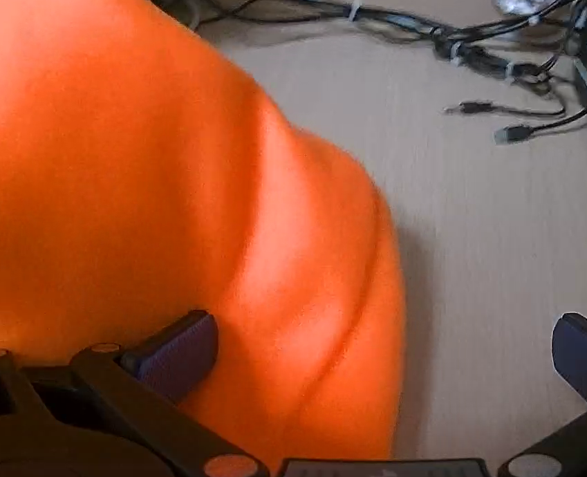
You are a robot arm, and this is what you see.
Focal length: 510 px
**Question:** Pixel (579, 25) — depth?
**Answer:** In this image, the depth of pixel (579, 25) is roughly 35.2cm.

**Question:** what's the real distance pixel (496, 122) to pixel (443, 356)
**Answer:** The straight-line distance between pixel (496, 122) and pixel (443, 356) is 18.2cm.

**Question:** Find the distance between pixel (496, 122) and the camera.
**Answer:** The range from the camera to pixel (496, 122) is 31.1cm.

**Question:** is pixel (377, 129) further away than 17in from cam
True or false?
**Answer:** false

